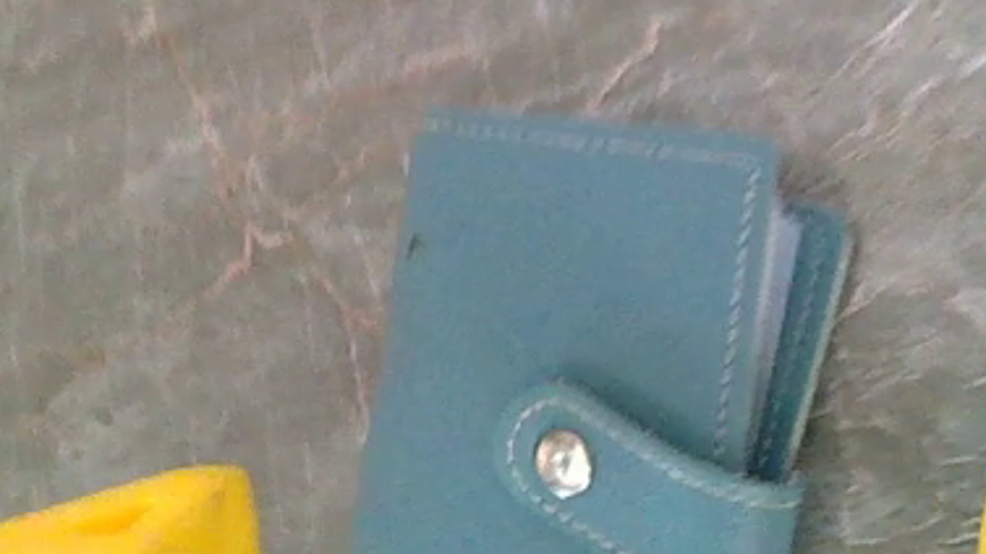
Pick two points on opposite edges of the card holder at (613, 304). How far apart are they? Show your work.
Real size ≈ 7.1 cm
Edges: (375, 410), (796, 479)
Size in pixels = √((796 - 375)² + (479 - 410)²) = 427 px
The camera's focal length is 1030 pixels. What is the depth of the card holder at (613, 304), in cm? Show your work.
Distance from the camera = focal length × real size / size in pixels = 1030 × 7.1 / 427 = 17.1 cm
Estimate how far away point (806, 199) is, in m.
0.17
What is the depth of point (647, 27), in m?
0.19
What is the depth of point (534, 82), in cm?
19.6
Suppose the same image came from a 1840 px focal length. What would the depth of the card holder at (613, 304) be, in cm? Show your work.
Distance from the camera = focal length × real size / size in pixels = 1840 × 7.1 / 427 = 30.6 cm
